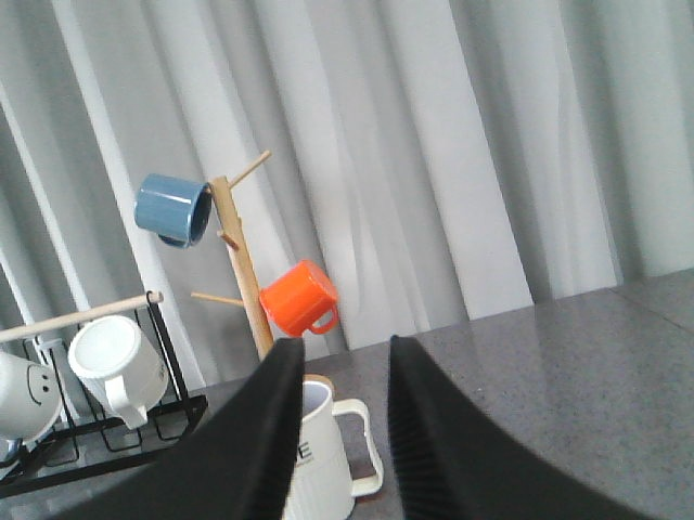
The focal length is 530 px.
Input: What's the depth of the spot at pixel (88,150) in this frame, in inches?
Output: 29.8 inches
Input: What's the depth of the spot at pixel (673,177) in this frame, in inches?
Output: 28.3 inches
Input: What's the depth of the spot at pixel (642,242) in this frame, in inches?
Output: 30.0 inches
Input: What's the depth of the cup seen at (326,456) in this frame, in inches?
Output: 16.4 inches
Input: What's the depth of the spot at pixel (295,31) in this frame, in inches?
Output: 27.5 inches
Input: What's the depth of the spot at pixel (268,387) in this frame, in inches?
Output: 3.5 inches
